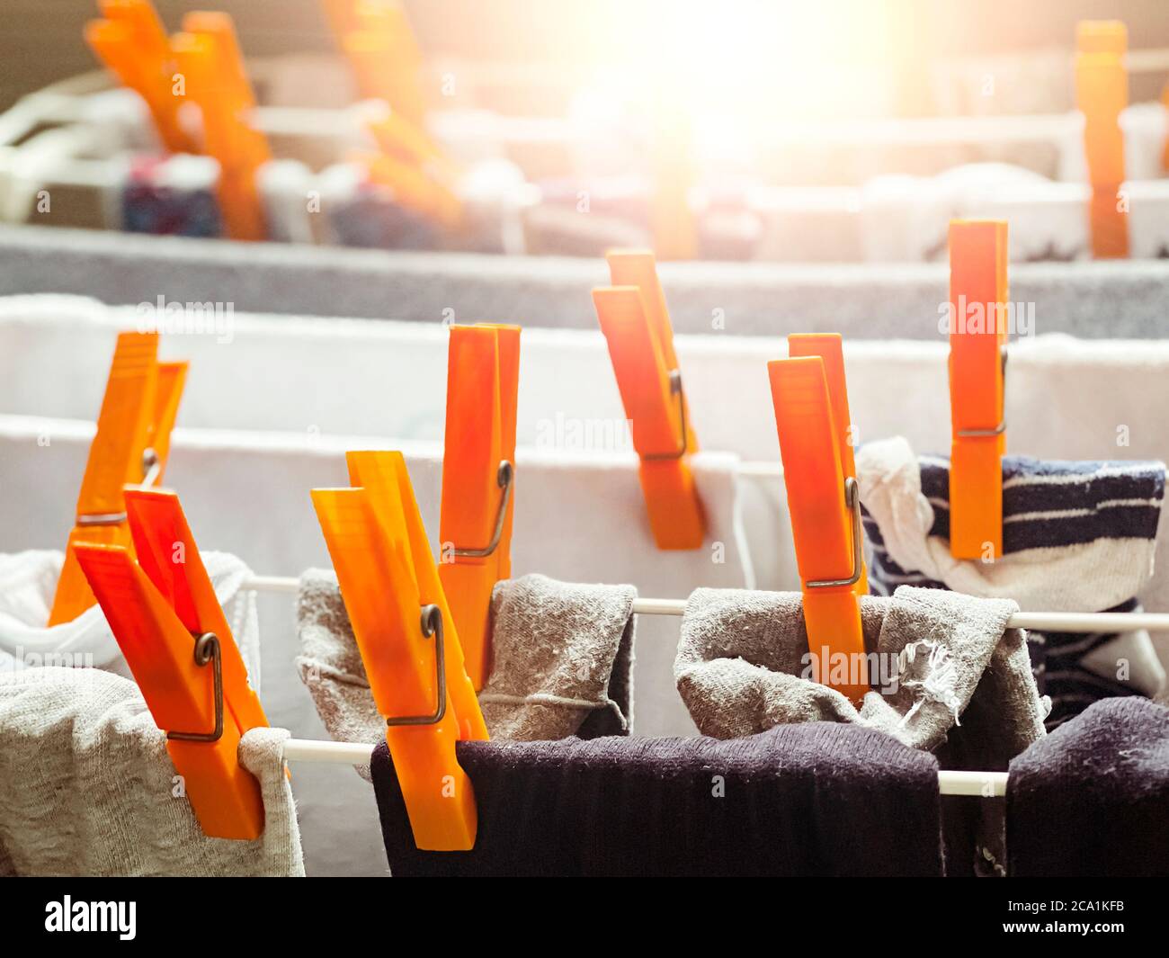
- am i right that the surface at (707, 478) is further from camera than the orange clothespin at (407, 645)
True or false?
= true
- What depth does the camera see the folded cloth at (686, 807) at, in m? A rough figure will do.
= 0.33
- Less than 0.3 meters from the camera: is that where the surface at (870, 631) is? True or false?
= false
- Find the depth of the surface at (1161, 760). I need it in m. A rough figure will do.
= 0.31
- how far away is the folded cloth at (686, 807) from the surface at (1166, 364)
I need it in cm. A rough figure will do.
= 22
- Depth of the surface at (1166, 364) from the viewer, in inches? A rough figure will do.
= 19
